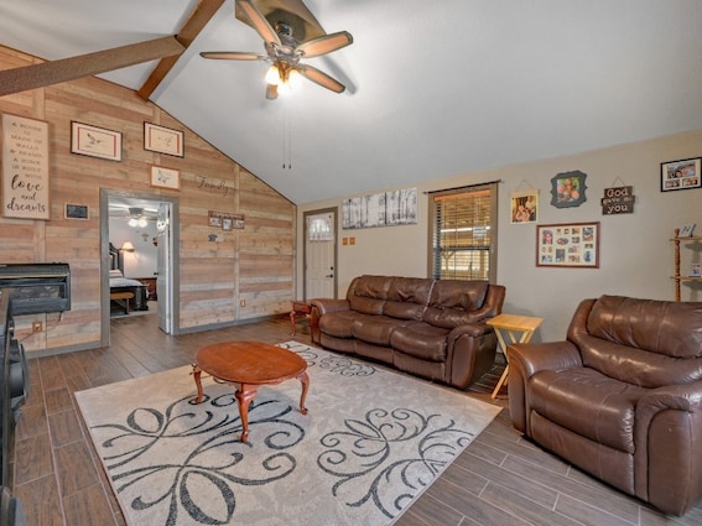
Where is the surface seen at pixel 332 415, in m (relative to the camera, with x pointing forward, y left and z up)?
(2.56, 0.14, -1.20)

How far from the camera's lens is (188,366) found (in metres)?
3.68

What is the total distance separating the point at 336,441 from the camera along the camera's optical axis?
221 centimetres

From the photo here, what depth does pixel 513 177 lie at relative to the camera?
3760mm

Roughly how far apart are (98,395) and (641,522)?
3916 millimetres

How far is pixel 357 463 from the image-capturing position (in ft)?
6.49

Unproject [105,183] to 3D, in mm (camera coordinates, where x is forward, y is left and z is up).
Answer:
(4510, 3265, 1063)

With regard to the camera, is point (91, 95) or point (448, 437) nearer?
point (448, 437)

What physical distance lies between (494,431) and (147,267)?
10.9 metres

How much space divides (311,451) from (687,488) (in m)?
1.98

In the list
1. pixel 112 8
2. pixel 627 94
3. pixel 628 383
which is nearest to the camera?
pixel 628 383

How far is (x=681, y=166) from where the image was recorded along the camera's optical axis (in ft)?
8.97

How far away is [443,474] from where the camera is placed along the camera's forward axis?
6.16ft

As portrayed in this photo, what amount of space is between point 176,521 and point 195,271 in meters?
4.23

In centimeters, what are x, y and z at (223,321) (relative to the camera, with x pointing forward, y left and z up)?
(564, 215, -99)

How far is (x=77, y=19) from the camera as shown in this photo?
133 inches

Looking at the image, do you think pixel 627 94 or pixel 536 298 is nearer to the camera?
pixel 627 94

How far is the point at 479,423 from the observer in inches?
95.2

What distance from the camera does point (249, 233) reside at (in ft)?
19.5

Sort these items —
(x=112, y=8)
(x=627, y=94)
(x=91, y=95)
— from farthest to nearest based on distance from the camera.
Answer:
(x=91, y=95)
(x=112, y=8)
(x=627, y=94)

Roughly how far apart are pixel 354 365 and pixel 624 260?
296 cm

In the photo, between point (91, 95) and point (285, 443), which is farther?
point (91, 95)

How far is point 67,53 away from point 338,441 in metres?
5.23
